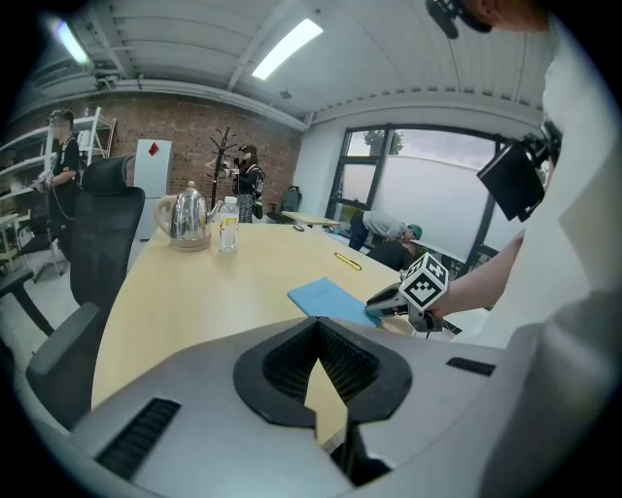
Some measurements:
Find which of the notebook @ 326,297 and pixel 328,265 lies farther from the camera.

Pixel 328,265.

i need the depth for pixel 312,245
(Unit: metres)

Approx. 0.79 metres.

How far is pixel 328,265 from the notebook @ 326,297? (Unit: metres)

Approx. 0.23 metres.

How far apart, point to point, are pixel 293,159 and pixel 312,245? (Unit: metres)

Approx. 3.38 metres.

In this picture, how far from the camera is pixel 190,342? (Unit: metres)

Approx. 0.18 metres.

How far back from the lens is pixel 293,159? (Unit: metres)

Approx. 3.32 metres.

